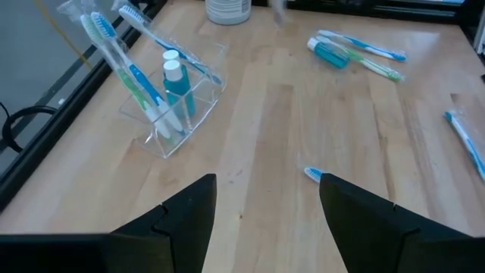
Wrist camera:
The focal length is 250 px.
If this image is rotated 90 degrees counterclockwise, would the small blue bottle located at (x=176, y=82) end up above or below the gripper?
below

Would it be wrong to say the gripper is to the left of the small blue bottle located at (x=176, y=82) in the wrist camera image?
yes

